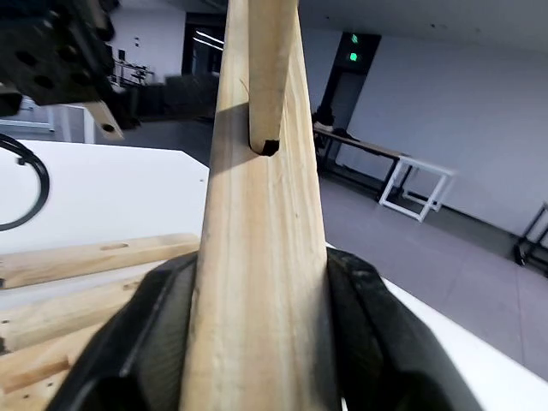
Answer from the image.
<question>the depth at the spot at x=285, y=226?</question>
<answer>~9 cm</answer>
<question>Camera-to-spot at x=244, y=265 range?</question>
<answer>~8 cm</answer>
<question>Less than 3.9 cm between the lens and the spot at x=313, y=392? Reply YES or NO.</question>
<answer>NO</answer>
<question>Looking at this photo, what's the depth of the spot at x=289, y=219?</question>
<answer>~9 cm</answer>
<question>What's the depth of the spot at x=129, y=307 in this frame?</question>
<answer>~6 cm</answer>
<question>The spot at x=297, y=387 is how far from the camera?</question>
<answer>~7 cm</answer>
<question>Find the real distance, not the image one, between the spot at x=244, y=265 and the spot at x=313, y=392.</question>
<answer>~4 cm</answer>
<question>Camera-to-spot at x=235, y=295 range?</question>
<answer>~8 cm</answer>
